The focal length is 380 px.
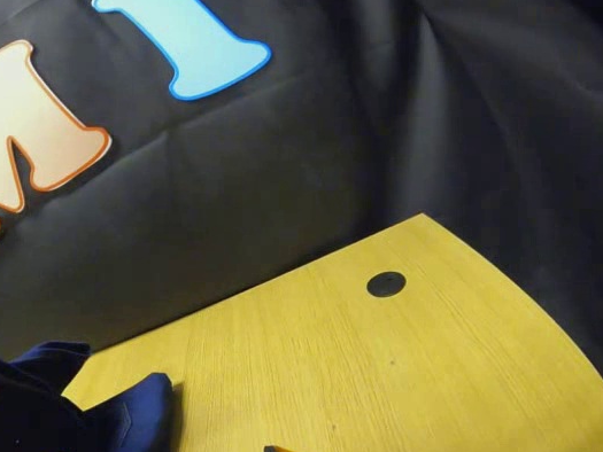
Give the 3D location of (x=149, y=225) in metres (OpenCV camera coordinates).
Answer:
(-0.248, -0.006, 0.583)

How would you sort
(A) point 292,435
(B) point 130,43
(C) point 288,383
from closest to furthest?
(A) point 292,435
(C) point 288,383
(B) point 130,43

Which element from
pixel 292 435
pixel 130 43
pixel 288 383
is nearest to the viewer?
pixel 292 435

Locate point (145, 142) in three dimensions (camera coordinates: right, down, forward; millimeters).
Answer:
(-233, -159, 544)

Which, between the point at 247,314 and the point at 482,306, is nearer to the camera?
the point at 482,306

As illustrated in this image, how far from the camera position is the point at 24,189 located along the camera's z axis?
0.505 metres

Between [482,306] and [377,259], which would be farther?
[377,259]

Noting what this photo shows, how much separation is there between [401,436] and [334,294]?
29.3 centimetres

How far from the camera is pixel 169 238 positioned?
1.960 feet

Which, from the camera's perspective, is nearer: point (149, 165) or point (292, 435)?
point (292, 435)

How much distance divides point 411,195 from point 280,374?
451 millimetres

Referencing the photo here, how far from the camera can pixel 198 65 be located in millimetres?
533

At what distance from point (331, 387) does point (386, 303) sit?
0.535ft

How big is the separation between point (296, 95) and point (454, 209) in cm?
38.9

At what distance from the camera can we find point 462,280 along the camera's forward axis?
492mm

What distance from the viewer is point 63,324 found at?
58.9cm

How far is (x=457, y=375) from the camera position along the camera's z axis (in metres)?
0.348

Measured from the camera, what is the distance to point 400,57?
0.614m

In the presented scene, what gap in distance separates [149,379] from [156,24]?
63.8cm

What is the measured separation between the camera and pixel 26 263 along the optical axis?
21.10 inches

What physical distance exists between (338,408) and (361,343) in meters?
0.108

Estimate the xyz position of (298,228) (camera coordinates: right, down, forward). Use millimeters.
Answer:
(-6, 6, 653)

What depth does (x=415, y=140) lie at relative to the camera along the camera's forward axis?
2.196 feet
